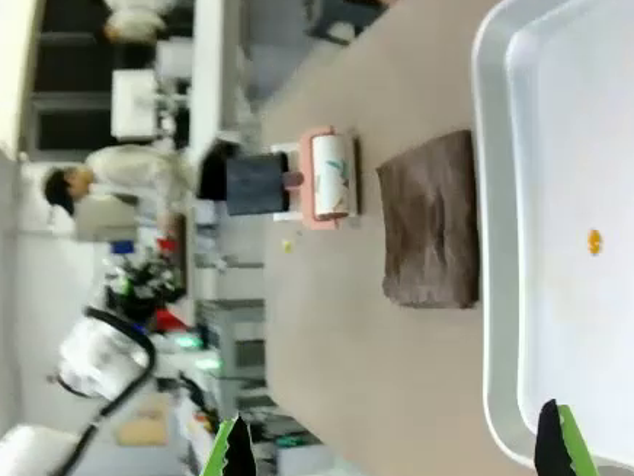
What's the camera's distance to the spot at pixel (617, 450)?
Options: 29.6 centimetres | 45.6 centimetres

29.6 centimetres

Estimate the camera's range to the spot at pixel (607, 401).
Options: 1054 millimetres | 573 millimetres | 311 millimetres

311 millimetres

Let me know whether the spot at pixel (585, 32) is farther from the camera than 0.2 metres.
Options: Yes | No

Yes

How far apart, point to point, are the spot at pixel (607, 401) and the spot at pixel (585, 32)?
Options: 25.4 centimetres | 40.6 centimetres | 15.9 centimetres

25.4 centimetres

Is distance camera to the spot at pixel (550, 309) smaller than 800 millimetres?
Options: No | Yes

Yes

